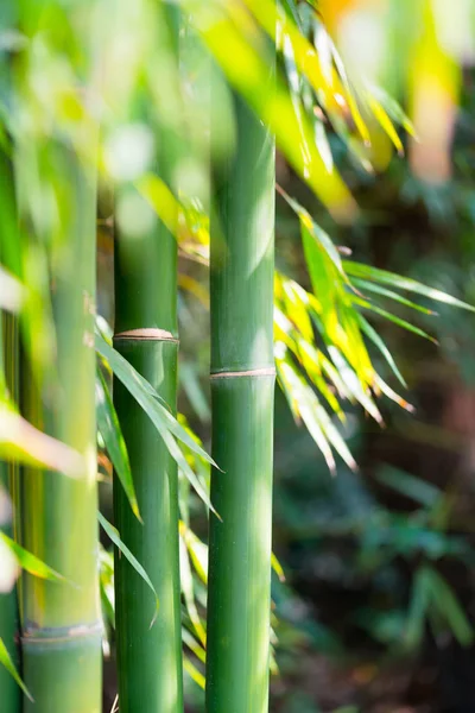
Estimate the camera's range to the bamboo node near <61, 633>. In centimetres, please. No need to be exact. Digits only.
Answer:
83
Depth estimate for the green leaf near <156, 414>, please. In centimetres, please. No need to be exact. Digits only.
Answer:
86
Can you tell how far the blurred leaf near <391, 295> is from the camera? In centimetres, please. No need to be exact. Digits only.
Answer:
113
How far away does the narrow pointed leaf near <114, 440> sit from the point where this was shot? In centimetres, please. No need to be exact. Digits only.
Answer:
91
